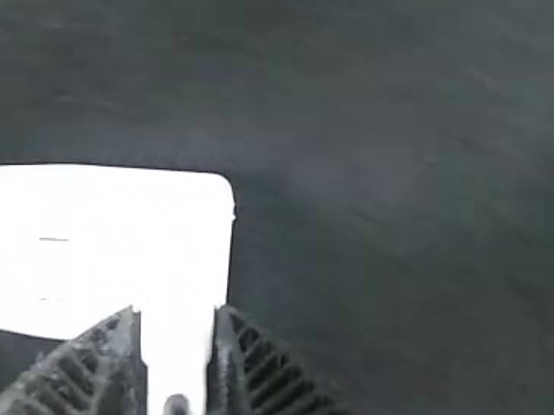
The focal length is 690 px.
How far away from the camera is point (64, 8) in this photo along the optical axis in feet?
0.407

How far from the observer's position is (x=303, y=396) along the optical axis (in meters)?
0.108

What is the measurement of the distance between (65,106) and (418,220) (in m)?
0.071

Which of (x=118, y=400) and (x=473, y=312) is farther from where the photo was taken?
(x=473, y=312)

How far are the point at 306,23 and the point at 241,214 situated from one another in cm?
3.8

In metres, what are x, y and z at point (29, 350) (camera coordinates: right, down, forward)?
(-0.054, 0.031, 0.145)

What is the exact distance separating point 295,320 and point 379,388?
0.93 inches

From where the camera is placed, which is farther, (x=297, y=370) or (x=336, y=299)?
(x=336, y=299)

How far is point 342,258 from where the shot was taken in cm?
13.9

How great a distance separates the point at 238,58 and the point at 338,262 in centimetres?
4.5

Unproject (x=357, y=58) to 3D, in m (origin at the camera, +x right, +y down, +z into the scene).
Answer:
(0.014, -0.027, 0.127)

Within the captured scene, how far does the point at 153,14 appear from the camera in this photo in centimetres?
12.5

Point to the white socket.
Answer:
[91, 252]

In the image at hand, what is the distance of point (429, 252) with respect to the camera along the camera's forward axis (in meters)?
0.139

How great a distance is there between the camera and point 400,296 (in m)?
0.141

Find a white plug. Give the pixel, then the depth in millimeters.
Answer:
(185, 349), 125 millimeters

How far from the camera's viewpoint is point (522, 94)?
13.0 cm

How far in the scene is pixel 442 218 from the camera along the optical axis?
13.7cm

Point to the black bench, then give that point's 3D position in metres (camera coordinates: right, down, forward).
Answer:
[462,114], at (0.034, -0.017, 0.131)
